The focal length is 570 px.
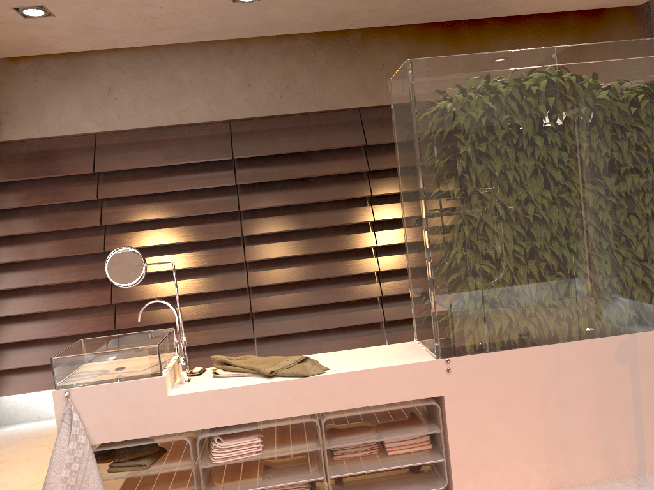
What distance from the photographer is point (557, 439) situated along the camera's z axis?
92.5 inches

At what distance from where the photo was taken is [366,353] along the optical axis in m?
2.51

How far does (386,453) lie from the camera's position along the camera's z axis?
7.92ft

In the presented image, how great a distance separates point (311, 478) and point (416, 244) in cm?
104

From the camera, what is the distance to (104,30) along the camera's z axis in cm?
346

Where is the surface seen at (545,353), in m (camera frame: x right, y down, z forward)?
(0.90, 0.44, 2.33)

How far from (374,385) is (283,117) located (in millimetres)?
2566

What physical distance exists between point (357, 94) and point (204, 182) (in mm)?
1313

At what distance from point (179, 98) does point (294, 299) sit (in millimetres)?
1695

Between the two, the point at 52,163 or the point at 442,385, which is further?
the point at 52,163

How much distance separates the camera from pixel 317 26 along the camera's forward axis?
3.83 meters

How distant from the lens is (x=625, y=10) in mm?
4386

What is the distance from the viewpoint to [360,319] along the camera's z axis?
14.0ft

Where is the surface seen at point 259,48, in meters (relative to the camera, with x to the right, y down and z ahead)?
(-0.49, -1.44, 4.15)

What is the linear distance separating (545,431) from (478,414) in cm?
30

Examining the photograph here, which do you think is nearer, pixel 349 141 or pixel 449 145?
pixel 449 145

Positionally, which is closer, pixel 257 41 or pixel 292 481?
pixel 292 481

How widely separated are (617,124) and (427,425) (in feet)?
4.80

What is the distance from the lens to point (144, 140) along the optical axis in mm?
4142

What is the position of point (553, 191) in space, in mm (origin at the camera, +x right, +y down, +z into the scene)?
(917, -216, 2294)

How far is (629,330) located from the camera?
2353 mm
